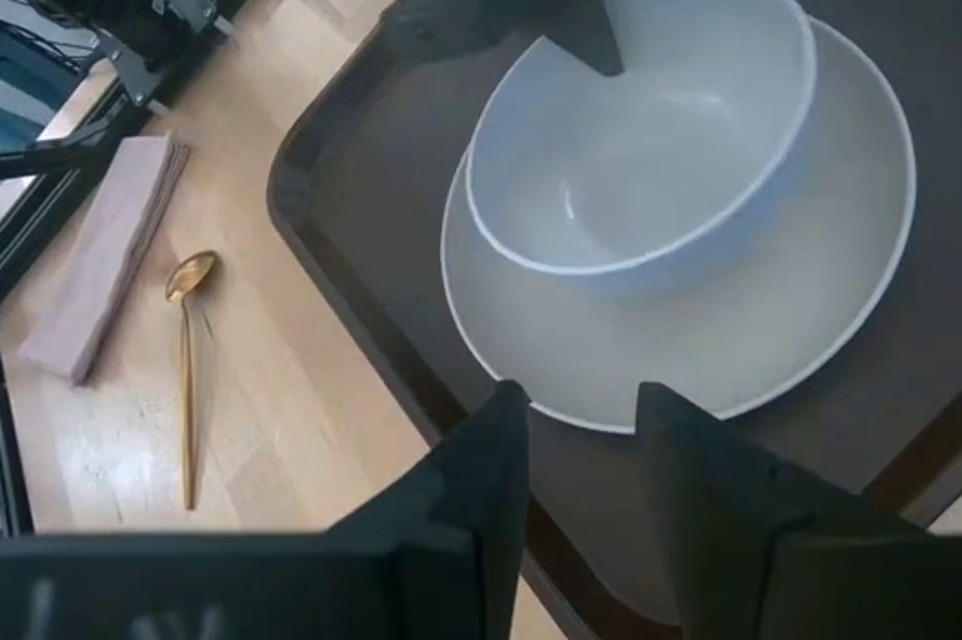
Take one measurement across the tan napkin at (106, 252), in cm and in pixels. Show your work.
Physical size ≈ 23.6 cm
Opposite edges: (49, 369), (164, 136)
Size in pixels = √((164 − 49)² + (369 − 136)²) = 260 px
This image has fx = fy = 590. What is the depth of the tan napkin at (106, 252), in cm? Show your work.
Distance from the camera = focal length × physical size / size in pixels = 590 × 23.6 / 260 = 53.6 cm
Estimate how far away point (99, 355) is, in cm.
51.1
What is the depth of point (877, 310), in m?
0.248
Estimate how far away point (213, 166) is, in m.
0.523
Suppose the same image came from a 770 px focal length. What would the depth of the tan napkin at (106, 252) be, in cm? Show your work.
Distance from the camera = focal length × physical size / size in pixels = 770 × 23.6 / 260 = 69.9 cm
